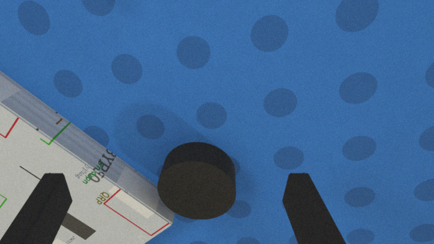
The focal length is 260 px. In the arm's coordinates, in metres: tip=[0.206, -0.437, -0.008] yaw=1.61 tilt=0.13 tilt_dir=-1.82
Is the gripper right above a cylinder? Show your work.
Cylinder: at (198, 181)
Going straight down, the gripper lands at: (191, 121)
Error right in the image ≈ 0.007 m
Error up in the image ≈ -0.032 m
Image right, in the arm's axes = (cos(yaw), sin(yaw)) = (cos(1.61), sin(1.61)) = (-0.039, 0.999)
Image up, in the arm's axes = (-sin(yaw), cos(yaw)) = (-0.999, -0.039)
Move = error right × image right + error up × image up = 0.007 × (-0.039, 0.999) + (-0.032) × (-0.999, -0.039) = (0.032, 0.008) m
Target = tip + move = (0.206, -0.437) + (0.032, 0.008) = (0.238, -0.429) m
Distance to move = √(0.032² + 0.008²) = 0.033 m
Lined up (within 0.02 m)? 0.033 ≥ 0.02, so no
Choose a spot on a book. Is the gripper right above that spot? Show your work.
Book: at (16, 154)
Going straight down, the gripper lands at: (191, 121)
Error right in the image ≈ -0.115 m
Error up in the image ≈ -0.022 m
Image right, in the arm's axes = (cos(yaw), sin(yaw)) = (cos(1.61), sin(1.61)) = (-0.039, 0.999)
Image up, in the arm's axes = (-sin(yaw), cos(yaw)) = (-0.999, -0.039)
Move = error right × image right + error up × image up = -0.115 × (-0.039, 0.999) + (-0.022) × (-0.999, -0.039) = (0.026, -0.114) m
Target = tip + move = (0.206, -0.437) + (0.026, -0.114) = (0.232, -0.551) m
Distance to move = √(0.026² + (-0.114)²) = 0.117 m
Lined up (within 0.02 m)? 0.117 ≥ 0.02, so no
